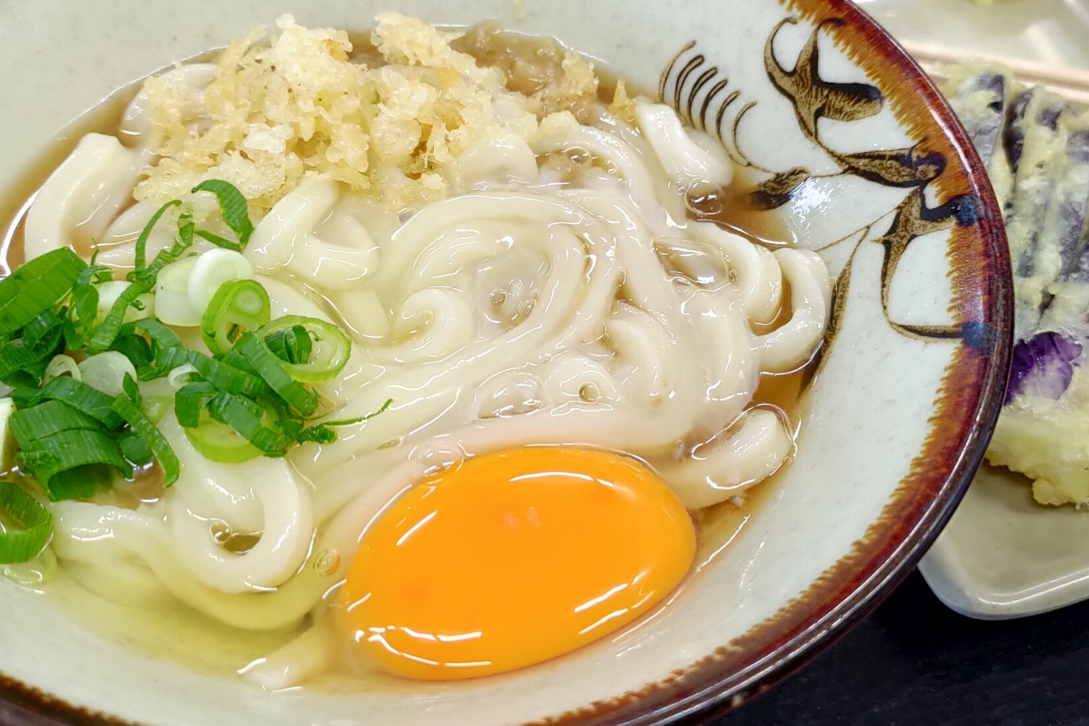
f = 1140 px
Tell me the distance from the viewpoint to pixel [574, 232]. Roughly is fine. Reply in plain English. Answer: Pixel [574, 232] sits 0.16 m from the camera.
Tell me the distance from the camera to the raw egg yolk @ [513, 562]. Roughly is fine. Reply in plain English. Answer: The camera depth at the raw egg yolk @ [513, 562] is 0.13 m.
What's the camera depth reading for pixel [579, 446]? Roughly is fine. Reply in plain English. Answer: Pixel [579, 446] is at a depth of 0.14 m.
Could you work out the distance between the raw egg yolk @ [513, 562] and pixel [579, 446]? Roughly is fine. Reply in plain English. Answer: The direct distance between the raw egg yolk @ [513, 562] and pixel [579, 446] works out to 0.02 m.
